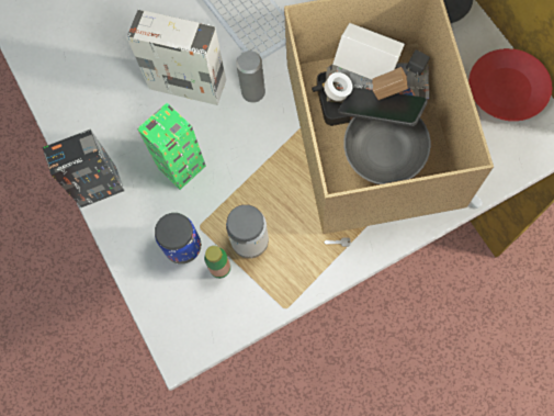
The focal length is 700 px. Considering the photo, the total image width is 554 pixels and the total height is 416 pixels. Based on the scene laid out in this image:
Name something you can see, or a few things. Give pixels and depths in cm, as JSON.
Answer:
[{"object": "plate", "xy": [510, 85], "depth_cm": 151.5}, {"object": "box", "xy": [83, 168], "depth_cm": 131.5}]

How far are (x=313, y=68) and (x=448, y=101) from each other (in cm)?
31.3

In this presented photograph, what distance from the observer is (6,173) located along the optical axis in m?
2.519

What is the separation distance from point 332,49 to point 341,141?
0.671 feet

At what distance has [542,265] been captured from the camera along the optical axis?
2335 mm

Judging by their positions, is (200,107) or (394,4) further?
(200,107)

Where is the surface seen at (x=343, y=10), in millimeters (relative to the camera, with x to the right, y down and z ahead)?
(133, -392, 1389)

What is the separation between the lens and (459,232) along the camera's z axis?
2.383 metres

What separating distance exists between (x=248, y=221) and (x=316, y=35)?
434 mm

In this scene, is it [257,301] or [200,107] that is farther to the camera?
[200,107]

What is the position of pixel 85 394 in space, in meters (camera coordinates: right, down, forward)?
(-0.618, 0.600, 2.256)

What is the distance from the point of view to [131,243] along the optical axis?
1436mm

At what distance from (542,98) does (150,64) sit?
82.8cm

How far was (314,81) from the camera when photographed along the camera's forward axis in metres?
1.536

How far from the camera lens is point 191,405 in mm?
2232

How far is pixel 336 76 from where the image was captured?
1347 mm

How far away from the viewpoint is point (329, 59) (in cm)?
155.2
